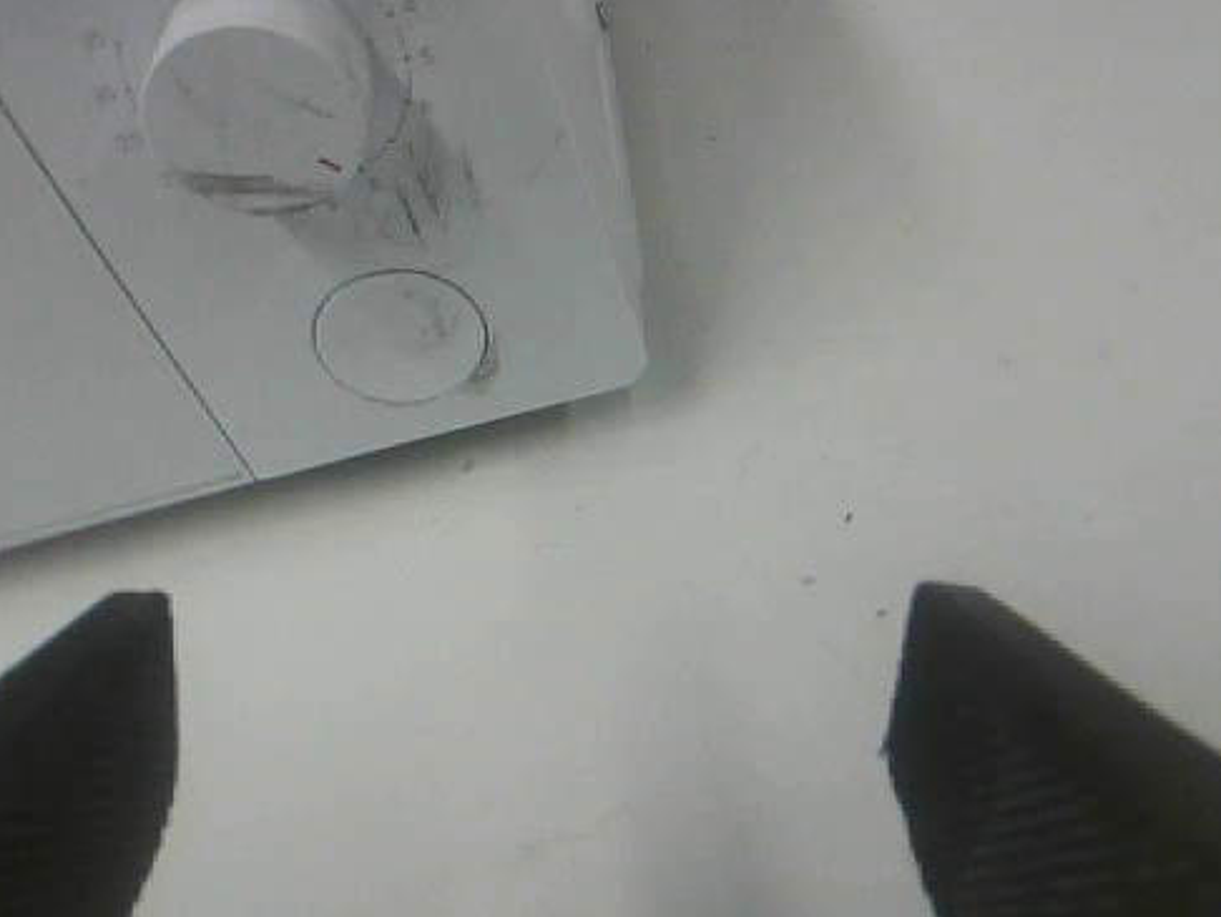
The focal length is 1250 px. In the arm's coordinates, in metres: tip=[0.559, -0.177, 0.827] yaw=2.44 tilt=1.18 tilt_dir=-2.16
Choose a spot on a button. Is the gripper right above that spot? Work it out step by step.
Button: at (398, 337)
Spot straight below the gripper: below the picture
Error right in the picture ~ -0.044 m
Error up in the picture ~ 0.123 m
Picture right, in the arm's axes = (cos(yaw), sin(yaw)) = (cos(2.44), sin(2.44)) = (-0.764, 0.645)
Picture up, in the arm's axes = (-sin(yaw), cos(yaw)) = (-0.645, -0.764)
Move = error right * picture right + error up * picture up = -0.044 * (-0.764, 0.645) + 0.123 * (-0.645, -0.764) = (-0.046, -0.122) m
New position = tip + move = (0.559, -0.177) + (-0.046, -0.122) = (0.513, -0.299) m
Distance to move = sqrt((-0.046)**2 + (-0.122)**2) = 0.130 m
Lined up (within 0.02 m)? 0.130 >= 0.02, so no
